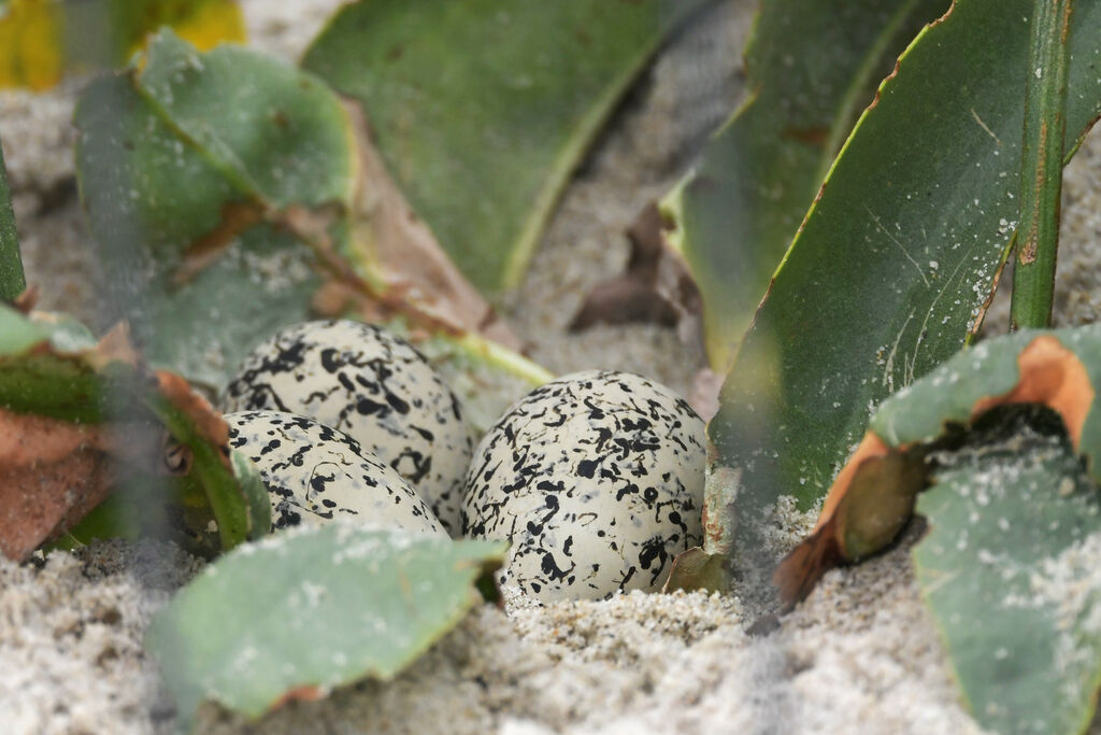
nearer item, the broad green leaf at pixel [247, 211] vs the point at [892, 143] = The point at [892, 143]
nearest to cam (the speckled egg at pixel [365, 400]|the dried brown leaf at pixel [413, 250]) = The speckled egg
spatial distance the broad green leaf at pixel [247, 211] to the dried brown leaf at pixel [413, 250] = 2.4 cm
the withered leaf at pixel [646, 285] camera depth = 25.6 cm
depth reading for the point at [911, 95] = 19.7 cm
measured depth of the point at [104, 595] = 17.5 cm
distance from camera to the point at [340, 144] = 24.5 cm
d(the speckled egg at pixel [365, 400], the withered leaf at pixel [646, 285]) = 6.0 cm
